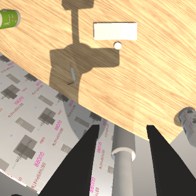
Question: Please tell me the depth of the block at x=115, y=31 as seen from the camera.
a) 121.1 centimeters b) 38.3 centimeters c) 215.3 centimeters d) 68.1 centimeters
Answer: b

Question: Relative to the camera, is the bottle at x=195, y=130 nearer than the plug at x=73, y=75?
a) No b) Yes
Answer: b

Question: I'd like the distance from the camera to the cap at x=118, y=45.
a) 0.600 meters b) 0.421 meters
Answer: b

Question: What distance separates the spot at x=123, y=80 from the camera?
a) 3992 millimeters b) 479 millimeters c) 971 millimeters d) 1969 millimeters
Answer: b

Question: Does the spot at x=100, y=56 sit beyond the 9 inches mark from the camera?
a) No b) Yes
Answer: b

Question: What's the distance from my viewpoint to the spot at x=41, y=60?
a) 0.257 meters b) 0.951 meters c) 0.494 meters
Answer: c

